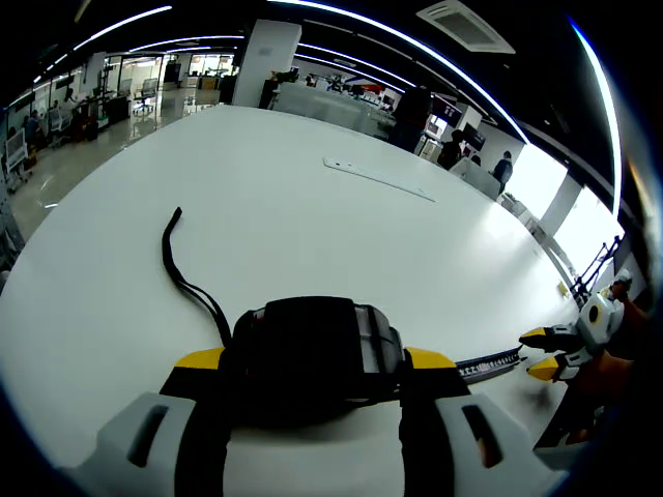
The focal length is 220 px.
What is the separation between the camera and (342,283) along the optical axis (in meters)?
0.209

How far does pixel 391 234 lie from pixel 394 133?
9.433 ft

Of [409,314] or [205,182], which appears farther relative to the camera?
[205,182]

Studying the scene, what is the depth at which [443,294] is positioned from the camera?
24.4 centimetres

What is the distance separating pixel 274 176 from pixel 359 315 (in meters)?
0.297

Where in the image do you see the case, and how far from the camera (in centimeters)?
[312, 352], 7.0 centimeters

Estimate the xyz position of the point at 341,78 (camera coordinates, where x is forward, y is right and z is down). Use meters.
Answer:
(4.829, 0.487, -5.018)

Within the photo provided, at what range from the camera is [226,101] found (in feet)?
12.034

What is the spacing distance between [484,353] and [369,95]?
6.666 meters

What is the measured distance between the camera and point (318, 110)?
2.866 feet

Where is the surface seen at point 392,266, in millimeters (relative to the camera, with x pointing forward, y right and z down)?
(250, 80, 17)

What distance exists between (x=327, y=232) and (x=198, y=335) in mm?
181

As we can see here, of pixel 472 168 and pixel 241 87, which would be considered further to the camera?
pixel 241 87

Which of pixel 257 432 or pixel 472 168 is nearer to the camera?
pixel 257 432

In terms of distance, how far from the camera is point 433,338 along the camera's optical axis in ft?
0.622

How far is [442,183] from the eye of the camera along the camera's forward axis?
719mm

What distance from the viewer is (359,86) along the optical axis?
4885 millimetres

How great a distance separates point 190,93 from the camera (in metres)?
3.465
